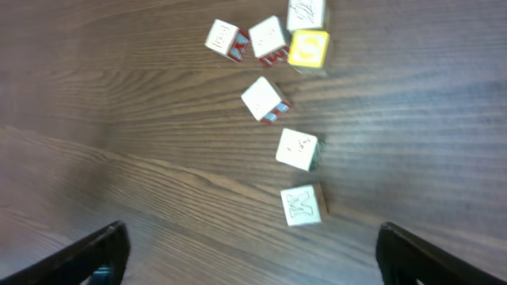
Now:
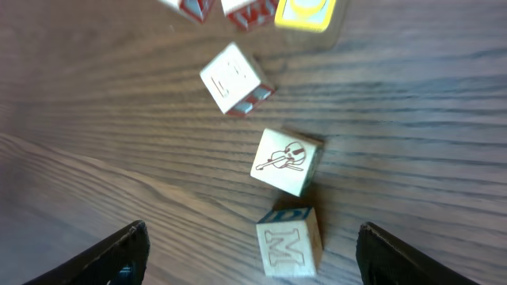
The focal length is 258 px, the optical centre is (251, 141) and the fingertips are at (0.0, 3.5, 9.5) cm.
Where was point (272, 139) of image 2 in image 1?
[288, 134]
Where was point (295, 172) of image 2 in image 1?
[305, 154]
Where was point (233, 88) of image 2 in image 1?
[262, 104]
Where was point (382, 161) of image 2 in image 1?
[363, 147]
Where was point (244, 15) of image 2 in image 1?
[269, 58]
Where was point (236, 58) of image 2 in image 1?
[265, 85]
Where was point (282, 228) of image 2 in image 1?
[297, 191]
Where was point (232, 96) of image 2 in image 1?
[262, 110]
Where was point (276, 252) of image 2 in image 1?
[294, 208]
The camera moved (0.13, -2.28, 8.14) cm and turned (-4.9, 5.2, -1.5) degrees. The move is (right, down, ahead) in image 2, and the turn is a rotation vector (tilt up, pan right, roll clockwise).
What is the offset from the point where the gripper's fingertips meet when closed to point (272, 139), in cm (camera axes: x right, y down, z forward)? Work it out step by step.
In image 1: (288, 134)
Lens distortion: small
With the camera's turn undone = (288, 134) rotated by (4.9, -5.2, 1.5) degrees = (265, 113)
Shift in y = 113 - 139 = -26 px
Pixels from centre = 113 - 141 = -28 px
Depth = (focal length * move down - pixels from centre * move ahead) / shift = (258 * (-2.28) - (-28) * 8.14) / (-26) = (-588.24 - (-227.92)) / (-26) = -360.32 / (-26) = 13.9 cm
Right of the camera = (x - centre x) * depth / focal length = (272 - 251) * 13.9 / 258 = 1.1 cm
Down from the camera = (y - centre y) * depth / focal length = (139 - 141) * 13.9 / 258 = -0.1 cm
From the fingertips = (right, down, depth) - fingertips = (1.1, -0.1, 13.9) - (0.0, 3.5, 9.5) = (1.1, -3.6, 4.4) cm
If I closed now, would that point be between the fingertips? no
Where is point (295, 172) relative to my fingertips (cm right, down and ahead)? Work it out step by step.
In image 1: (305, 154)
Lens distortion: small
With the camera's turn undone = (305, 154) rotated by (4.9, -5.2, 1.5) degrees = (281, 133)
Shift in y = 133 - 172 = -39 px
Pixels from centre = 133 - 141 = -8 px
Depth = (focal length * move down - pixels from centre * move ahead) / shift = (258 * (-2.28) - (-8) * 8.14) / (-39) = (-588.24 - (-65.12)) / (-39) = -523.12 / (-39) = 13.4 cm
Right of the camera = (x - centre x) * depth / focal length = (295 - 251) * 13.4 / 258 = 2.3 cm
Down from the camera = (y - centre y) * depth / focal length = (172 - 141) * 13.4 / 258 = 1.6 cm
From the fingertips = (right, down, depth) - fingertips = (2.3, 1.6, 13.4) - (0.0, 3.5, 9.5) = (2.3, -1.9, 3.9) cm
If I closed now, would that point be between the fingertips? no
